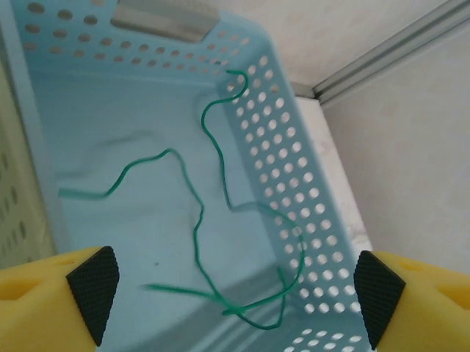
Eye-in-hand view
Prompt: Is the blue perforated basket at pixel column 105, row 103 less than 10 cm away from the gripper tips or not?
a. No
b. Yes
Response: a

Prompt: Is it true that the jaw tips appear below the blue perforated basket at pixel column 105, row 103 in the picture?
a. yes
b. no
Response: a

